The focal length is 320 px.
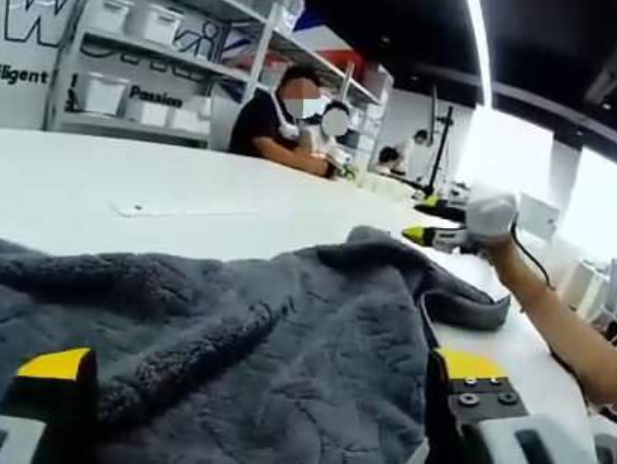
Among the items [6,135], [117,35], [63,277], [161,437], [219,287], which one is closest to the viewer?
[161,437]

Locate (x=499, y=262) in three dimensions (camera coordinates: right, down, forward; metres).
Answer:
(0.281, 0.048, 0.402)

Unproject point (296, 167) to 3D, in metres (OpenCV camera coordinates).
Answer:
(-0.052, -0.288, 1.398)

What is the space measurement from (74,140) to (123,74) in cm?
200.2

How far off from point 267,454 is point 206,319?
90 millimetres

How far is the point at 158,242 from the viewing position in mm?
299

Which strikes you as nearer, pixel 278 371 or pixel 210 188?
pixel 278 371

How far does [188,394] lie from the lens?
131 mm

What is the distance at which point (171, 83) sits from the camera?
96.90 inches

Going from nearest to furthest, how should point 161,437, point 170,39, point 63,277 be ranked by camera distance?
point 161,437
point 63,277
point 170,39

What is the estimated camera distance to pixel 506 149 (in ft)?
17.735

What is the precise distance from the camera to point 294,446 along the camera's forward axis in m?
0.125

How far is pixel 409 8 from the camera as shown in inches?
117.99

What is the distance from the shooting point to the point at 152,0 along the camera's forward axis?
1.840 metres

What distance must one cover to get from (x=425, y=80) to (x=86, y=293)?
6.555 metres

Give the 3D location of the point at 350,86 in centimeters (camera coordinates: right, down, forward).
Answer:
(62.9, -201.7, 408.6)

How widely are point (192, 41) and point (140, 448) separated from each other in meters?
3.145

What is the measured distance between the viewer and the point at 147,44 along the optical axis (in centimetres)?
154.1

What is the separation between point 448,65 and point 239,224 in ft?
17.721

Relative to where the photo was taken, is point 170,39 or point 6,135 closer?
point 6,135

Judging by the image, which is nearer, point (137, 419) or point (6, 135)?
point (137, 419)

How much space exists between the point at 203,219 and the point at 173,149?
62.7 centimetres

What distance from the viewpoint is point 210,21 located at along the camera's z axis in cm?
245.3
